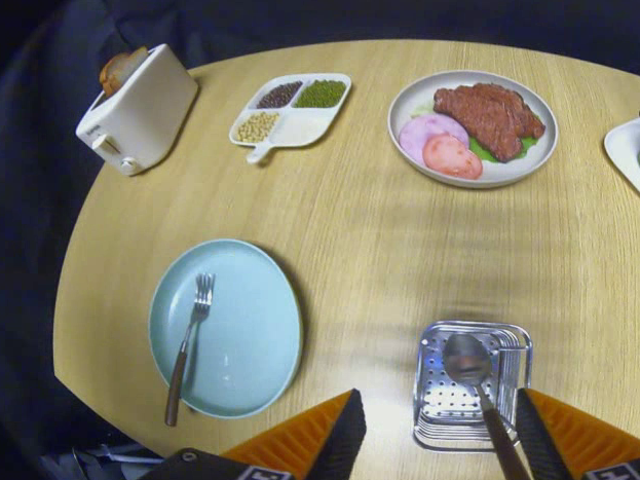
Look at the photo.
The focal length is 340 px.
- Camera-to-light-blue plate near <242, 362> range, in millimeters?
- 330 mm
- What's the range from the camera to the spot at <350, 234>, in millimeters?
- 348 mm
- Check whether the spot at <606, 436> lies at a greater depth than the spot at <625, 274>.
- no
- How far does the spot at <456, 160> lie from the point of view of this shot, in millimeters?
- 329 mm
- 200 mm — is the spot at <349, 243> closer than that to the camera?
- no
